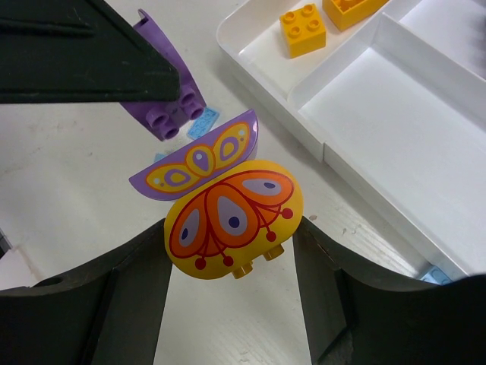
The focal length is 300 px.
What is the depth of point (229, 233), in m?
0.125
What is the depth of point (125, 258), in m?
0.094
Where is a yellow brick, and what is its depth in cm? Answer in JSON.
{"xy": [302, 24], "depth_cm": 24.9}
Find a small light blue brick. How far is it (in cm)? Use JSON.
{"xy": [203, 125], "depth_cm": 26.9}
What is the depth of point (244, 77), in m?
0.243
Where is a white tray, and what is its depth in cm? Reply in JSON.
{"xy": [385, 104], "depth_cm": 23.5}
